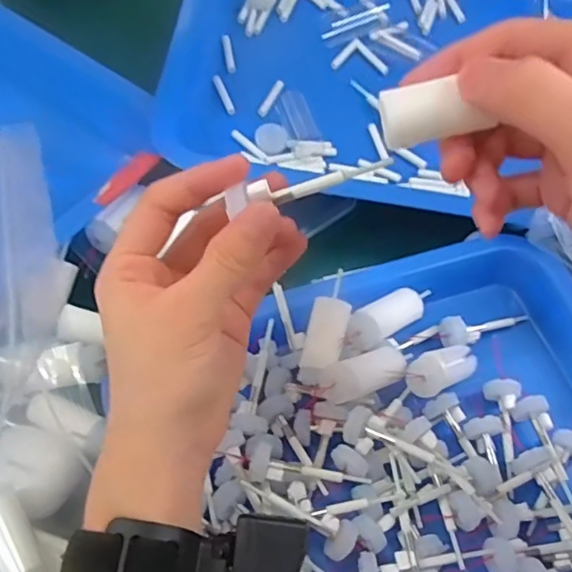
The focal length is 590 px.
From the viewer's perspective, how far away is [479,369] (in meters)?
0.34

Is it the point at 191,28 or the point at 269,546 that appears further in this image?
the point at 191,28

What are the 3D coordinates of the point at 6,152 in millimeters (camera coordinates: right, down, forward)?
(-187, -81, 432)

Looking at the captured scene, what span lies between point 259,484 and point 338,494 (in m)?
0.04

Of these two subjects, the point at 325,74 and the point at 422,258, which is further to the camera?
the point at 325,74

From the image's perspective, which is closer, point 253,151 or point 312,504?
point 312,504

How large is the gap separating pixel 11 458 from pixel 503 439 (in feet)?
0.87

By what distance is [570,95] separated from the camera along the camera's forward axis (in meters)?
0.19

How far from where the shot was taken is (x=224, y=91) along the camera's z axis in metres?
0.45

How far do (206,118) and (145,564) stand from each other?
0.31m

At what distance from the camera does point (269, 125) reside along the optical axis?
429mm

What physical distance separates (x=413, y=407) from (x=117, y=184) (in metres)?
0.23

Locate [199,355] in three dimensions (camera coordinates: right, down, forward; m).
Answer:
(-0.034, 0.031, 0.235)

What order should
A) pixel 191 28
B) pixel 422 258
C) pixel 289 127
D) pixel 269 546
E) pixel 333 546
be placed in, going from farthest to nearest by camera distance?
1. pixel 191 28
2. pixel 289 127
3. pixel 422 258
4. pixel 333 546
5. pixel 269 546

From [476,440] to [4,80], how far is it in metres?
0.42

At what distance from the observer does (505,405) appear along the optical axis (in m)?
0.32

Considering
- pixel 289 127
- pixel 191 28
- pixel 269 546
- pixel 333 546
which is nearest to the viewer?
pixel 269 546

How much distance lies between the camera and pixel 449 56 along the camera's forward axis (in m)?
0.23

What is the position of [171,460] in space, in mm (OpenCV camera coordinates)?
(-46, 71, 226)

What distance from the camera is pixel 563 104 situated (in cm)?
19.5

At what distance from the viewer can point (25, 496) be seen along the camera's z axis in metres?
0.29

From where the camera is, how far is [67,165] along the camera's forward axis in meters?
0.43

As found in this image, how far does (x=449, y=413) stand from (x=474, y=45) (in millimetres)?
184
